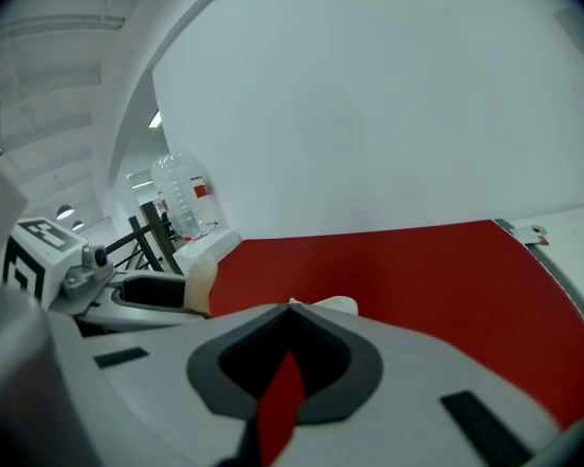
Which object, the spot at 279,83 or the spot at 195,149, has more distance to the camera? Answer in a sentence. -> For the spot at 279,83 versus the spot at 195,149, the deeper object is the spot at 195,149.
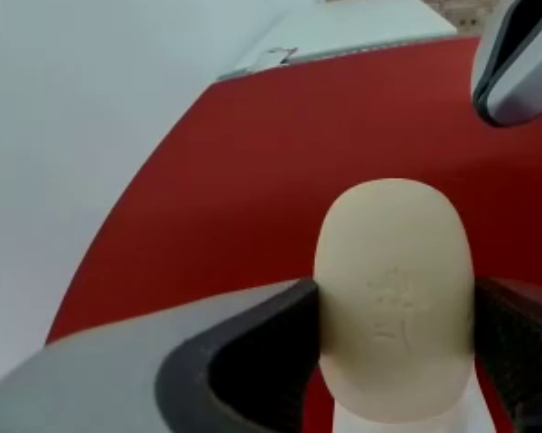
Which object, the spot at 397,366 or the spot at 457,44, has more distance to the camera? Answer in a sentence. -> For the spot at 397,366 versus the spot at 457,44, the deeper object is the spot at 457,44.
